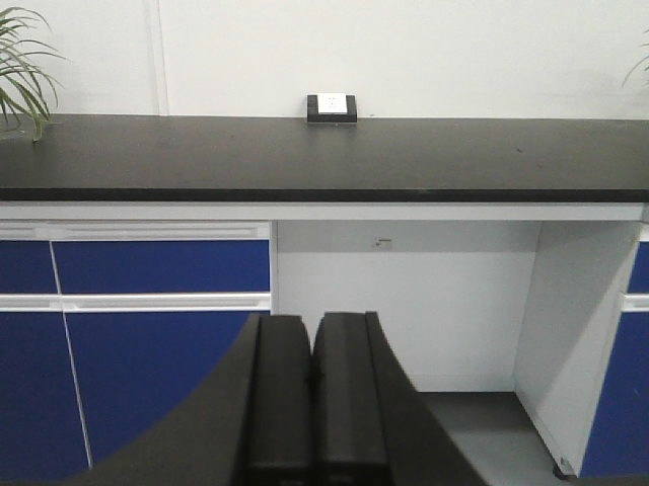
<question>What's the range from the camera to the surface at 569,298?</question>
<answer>That's 3.7 feet.</answer>
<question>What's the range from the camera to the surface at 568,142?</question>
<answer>That's 4.0 feet.</answer>
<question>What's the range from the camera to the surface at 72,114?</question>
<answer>That's 4.8 feet.</answer>
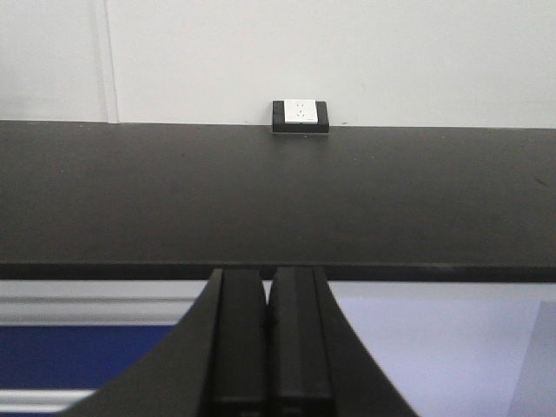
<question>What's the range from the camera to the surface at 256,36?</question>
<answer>That's 3.6 feet.</answer>
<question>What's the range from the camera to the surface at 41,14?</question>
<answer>That's 3.5 feet.</answer>
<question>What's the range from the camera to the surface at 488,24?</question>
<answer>That's 3.5 feet.</answer>
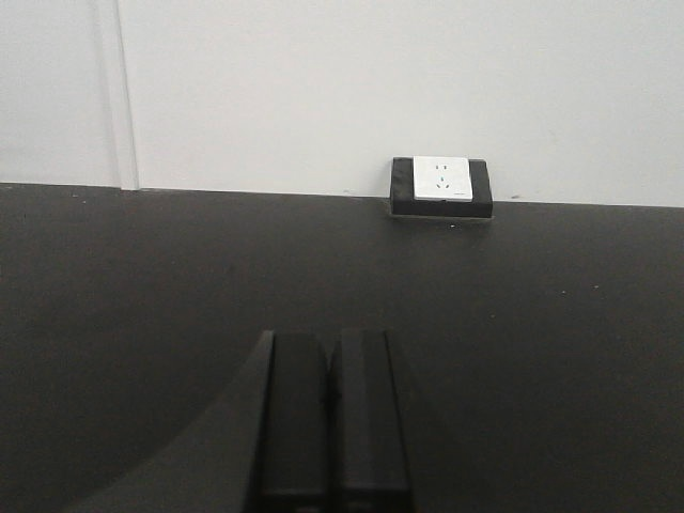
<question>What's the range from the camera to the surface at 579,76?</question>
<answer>That's 2.5 feet.</answer>
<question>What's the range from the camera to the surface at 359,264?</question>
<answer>That's 2.0 feet.</answer>
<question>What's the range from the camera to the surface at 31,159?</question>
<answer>That's 2.8 feet.</answer>
